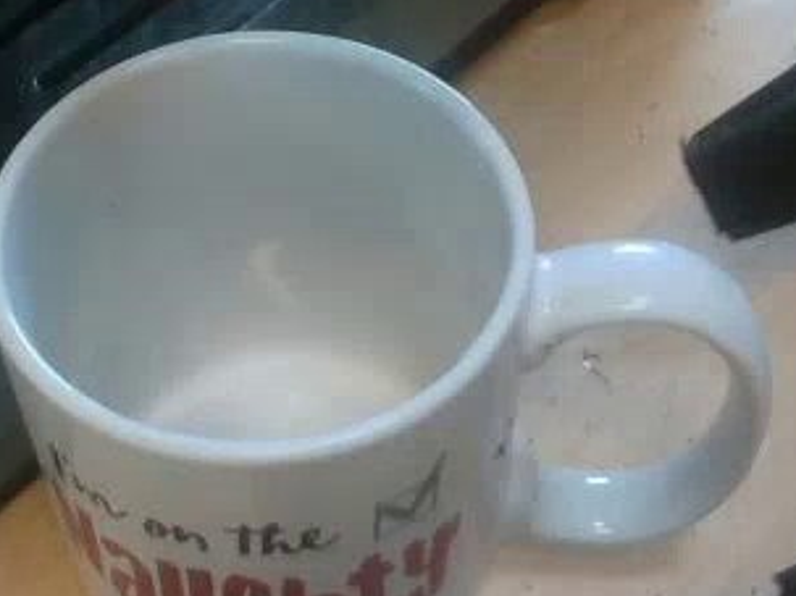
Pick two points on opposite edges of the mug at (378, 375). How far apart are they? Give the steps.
Physical size ~ 10.5 cm
Edges: (191, 39), (486, 569)
Size in pixels = sqrt((486 - 191)**2 + (569 - 39)**2) = 607 px
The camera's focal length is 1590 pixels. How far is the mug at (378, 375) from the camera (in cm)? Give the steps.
Distance from the camera = focal length * physical size / size in pixels = 1590 * 10.5 / 607 = 27.5 cm
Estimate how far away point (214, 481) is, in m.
0.219
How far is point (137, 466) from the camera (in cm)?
22.0
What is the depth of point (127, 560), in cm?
24.9
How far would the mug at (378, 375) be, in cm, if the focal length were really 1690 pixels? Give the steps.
Distance from the camera = focal length * physical size / size in pixels = 1690 * 10.5 / 607 = 29.2 cm
